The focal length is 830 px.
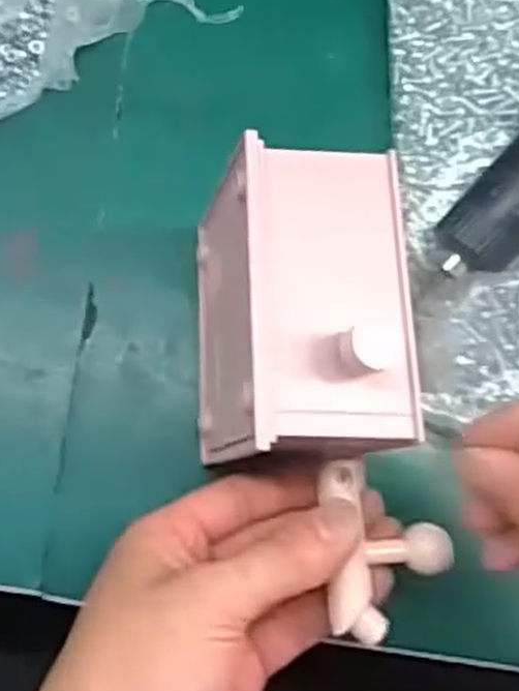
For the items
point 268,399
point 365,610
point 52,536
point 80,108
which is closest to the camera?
point 268,399

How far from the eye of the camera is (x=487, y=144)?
0.393 meters

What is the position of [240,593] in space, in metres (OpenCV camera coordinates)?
(-0.008, 0.078, 0.290)

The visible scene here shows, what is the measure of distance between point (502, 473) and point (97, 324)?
18.1 cm

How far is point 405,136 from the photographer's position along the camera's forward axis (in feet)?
1.333

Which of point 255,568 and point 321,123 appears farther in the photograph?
point 321,123

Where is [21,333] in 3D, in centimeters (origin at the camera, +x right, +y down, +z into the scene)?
(-10.8, -0.5, 36.9)

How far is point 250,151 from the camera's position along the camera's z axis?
0.942ft

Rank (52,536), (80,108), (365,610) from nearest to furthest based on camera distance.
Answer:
(365,610)
(52,536)
(80,108)

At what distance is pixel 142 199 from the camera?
1.289 feet

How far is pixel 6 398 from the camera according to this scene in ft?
1.195

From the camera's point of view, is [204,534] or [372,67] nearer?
[204,534]

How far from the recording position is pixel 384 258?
0.295 metres

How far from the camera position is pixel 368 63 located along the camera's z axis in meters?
0.416

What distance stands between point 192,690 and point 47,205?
21.5 cm

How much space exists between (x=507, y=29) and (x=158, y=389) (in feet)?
0.796

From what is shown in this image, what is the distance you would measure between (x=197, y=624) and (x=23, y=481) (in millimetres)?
116

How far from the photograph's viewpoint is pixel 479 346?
390 mm

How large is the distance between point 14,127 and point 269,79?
0.132 meters

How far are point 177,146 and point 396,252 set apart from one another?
0.151 metres

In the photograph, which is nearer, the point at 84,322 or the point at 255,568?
the point at 255,568

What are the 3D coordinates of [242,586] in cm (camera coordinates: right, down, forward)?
(-0.7, 7.6, 29.1)

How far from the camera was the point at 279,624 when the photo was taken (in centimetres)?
33.9
